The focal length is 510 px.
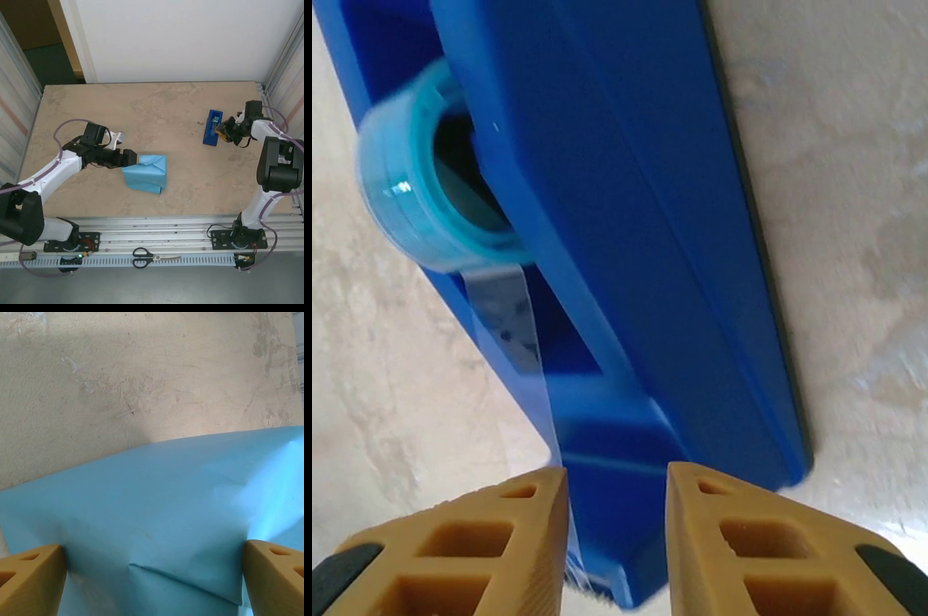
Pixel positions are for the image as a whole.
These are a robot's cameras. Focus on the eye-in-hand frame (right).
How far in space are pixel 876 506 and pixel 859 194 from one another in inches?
3.12

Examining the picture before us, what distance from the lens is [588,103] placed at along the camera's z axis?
0.295 feet

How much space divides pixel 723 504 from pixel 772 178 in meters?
0.080

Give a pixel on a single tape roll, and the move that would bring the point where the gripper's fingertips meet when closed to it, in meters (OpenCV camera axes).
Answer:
(427, 181), offset (-0.032, -0.054, -0.012)

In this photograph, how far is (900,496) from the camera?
0.125 m

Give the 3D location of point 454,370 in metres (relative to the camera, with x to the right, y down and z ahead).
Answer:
(-0.084, 0.032, 0.255)

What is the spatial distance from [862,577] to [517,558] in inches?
1.58

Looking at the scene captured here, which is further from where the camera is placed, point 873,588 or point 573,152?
point 573,152

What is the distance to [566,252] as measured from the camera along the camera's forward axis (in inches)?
3.42

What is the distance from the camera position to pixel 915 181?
0.341ft

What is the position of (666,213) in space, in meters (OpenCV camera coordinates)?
(0.009, -0.019, 0.102)

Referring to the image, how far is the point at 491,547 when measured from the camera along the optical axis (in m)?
0.073

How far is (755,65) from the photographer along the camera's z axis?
0.386 feet

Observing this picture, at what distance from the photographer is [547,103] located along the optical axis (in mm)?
84

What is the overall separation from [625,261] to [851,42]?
6.7 centimetres

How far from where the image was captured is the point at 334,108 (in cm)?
26.1

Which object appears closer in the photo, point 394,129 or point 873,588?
point 873,588

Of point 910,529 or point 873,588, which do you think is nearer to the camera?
point 873,588
